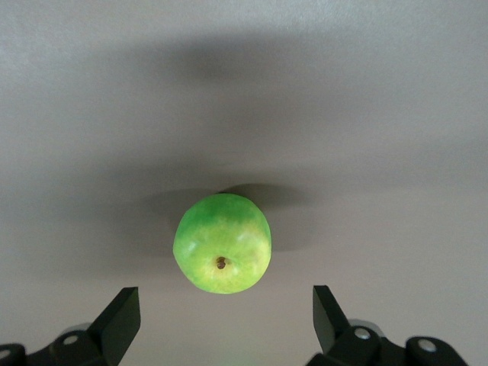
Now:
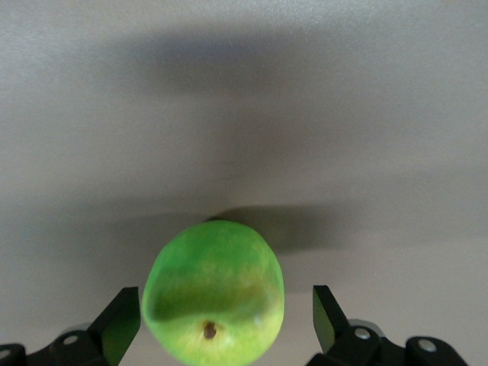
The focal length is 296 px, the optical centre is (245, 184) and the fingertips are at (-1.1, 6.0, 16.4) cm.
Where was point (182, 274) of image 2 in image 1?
[204, 224]
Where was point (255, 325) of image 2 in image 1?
[251, 259]
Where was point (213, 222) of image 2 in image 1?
[222, 194]
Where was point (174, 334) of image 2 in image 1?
[197, 264]
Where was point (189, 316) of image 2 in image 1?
[207, 252]
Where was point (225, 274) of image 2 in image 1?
[233, 224]
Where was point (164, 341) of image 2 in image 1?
[189, 271]
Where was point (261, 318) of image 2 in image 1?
[255, 254]
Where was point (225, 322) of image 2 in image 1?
[231, 256]
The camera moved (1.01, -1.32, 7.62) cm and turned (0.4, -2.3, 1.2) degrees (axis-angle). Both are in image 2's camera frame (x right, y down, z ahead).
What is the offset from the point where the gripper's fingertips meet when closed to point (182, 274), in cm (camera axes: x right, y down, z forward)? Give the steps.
In image 1: (204, 224)
Lens distortion: small
Corrected for the turn = (204, 224) rotated by (-0.4, 2.3, -1.2) degrees = (217, 227)
Parallax in y = 227 − 274 = -47 px
Pixels from centre = 227 − 184 = 43 px
Depth = (focal length × move down − pixels from centre × move ahead) ÷ parallax = (296 × (-1.32) − 43 × 7.62) ÷ (-47) = (-390.72 − 327.66) ÷ (-47) = -718.38 ÷ (-47) = 15.3 cm
Right of the camera = (x − centre x) × depth ÷ focal length = (182 − 245) × 15.3 ÷ 296 = -3.3 cm
Down from the camera = (y − centre y) × depth ÷ focal length = (274 − 184) × 15.3 ÷ 296 = 4.7 cm
Offset = (right, down, depth) − fingertips = (-3.3, 4.7, 15.3) − (-1.1, 6.0, 16.4) = (-2.2, -1.3, -1.1) cm
Is that point where the fingertips would close? maybe
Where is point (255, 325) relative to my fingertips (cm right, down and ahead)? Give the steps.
In image 1: (251, 259)
Lens distortion: small
Corrected for the turn = (251, 259) rotated by (-0.4, 2.3, -1.2) degrees = (265, 261)
Parallax in y = 261 − 325 = -64 px
Pixels from centre = 261 − 184 = 77 px
Depth = (focal length × move down − pixels from centre × move ahead) ÷ parallax = (296 × (-1.32) − 77 × 7.62) ÷ (-64) = (-390.72 − 586.74) ÷ (-64) = -977.46 ÷ (-64) = 15.3 cm
Right of the camera = (x − centre x) × depth ÷ focal length = (255 − 245) × 15.3 ÷ 296 = 0.5 cm
Down from the camera = (y − centre y) × depth ÷ focal length = (325 − 184) × 15.3 ÷ 296 = 7.3 cm
Offset = (right, down, depth) − fingertips = (0.5, 7.3, 15.3) − (-1.1, 6.0, 16.4) = (1.6, 1.3, -1.1) cm
Is that point where the fingertips would close? maybe
